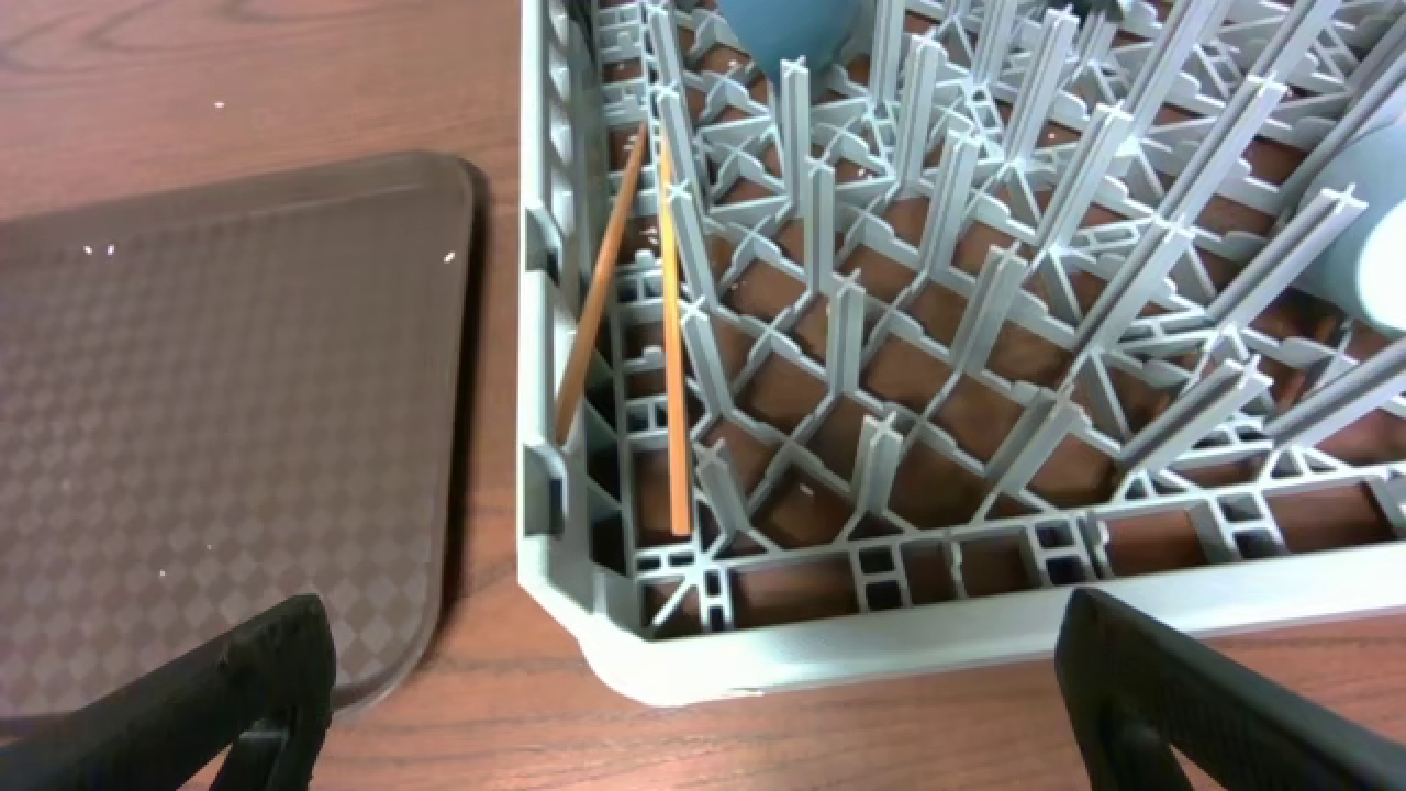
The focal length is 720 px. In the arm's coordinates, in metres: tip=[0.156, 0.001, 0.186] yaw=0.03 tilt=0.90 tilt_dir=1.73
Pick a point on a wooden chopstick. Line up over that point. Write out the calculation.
Wooden chopstick: at (583, 343)
Spot straight below the gripper: (781, 716)
Gap right in the image ≈ -0.063 m
Gap up in the image ≈ 0.124 m
Image right, in the arm's axes = (cos(yaw), sin(yaw)) = (cos(0.03), sin(0.03)) = (1.000, 0.030)
Image up, in the arm's axes = (-sin(yaw), cos(yaw)) = (-0.030, 1.000)
Move = gap right × image right + gap up × image up = -0.063 × (1.000, 0.030) + 0.124 × (-0.030, 1.000) = (-0.067, 0.122) m
Goal = tip + move = (0.156, 0.001) + (-0.067, 0.122) = (0.089, 0.123) m
Distance to move = √((-0.067)² + 0.122²) = 0.139 m
Lined up before the move (within 0.02 m)? 0.139 ≥ 0.02, so no
